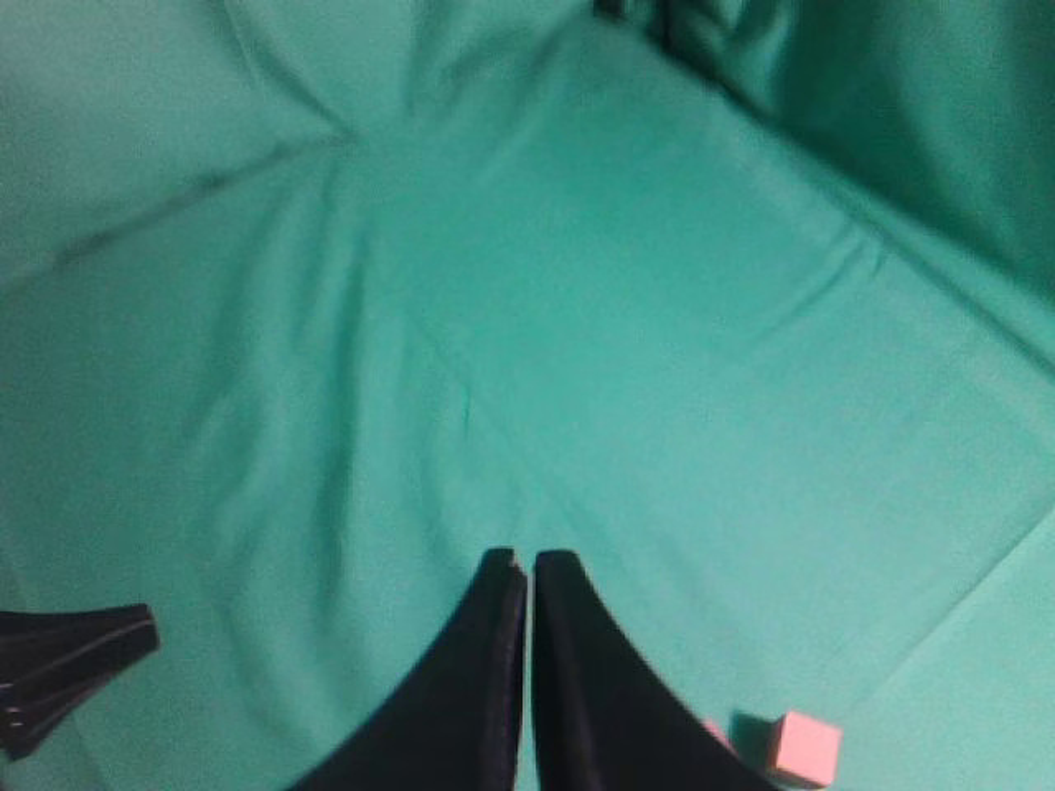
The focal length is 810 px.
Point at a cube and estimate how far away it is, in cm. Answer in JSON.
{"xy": [803, 757], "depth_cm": 45.7}
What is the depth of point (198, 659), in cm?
51.9
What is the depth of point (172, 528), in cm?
57.1
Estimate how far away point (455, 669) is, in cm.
8.3
